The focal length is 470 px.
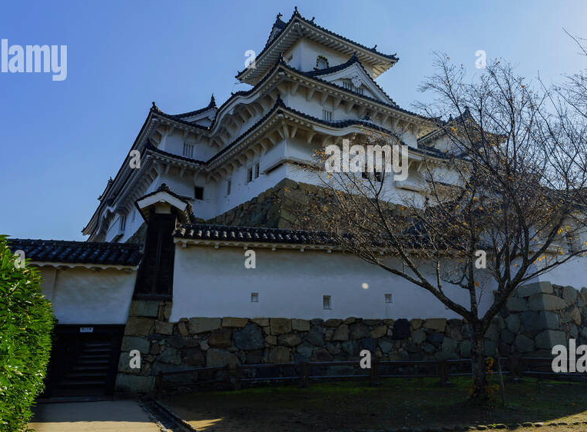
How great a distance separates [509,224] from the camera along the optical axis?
11.1m

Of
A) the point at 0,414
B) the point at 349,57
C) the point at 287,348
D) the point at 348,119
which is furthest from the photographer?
the point at 349,57

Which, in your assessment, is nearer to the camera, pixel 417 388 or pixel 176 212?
pixel 417 388

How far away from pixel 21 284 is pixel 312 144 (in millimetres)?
19709

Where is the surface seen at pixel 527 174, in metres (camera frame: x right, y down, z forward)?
(5.55, -0.97, 10.46)

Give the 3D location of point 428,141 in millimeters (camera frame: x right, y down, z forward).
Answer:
(5144, -2819, 17236)

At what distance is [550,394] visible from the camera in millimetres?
12143

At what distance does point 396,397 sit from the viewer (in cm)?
1181

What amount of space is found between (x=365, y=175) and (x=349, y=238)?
220cm

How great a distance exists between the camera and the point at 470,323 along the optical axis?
34.7 ft

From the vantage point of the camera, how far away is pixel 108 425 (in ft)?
32.6

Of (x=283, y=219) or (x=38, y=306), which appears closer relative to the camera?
(x=38, y=306)

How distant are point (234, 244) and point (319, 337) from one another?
13.7 feet

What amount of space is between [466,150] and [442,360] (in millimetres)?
6768

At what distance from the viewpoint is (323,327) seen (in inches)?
634

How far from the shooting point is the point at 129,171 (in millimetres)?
33782

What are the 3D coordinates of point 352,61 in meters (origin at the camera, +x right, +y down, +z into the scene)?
(3.80, -9.73, 29.19)

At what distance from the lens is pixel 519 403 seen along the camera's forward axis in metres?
10.9

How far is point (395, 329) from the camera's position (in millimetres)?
16643

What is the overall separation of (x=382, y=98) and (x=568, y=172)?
2068cm

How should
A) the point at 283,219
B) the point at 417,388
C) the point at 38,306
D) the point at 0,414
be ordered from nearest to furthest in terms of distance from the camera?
the point at 0,414 → the point at 38,306 → the point at 417,388 → the point at 283,219

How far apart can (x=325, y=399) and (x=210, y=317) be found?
5.10 m

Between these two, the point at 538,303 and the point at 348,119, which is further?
the point at 348,119
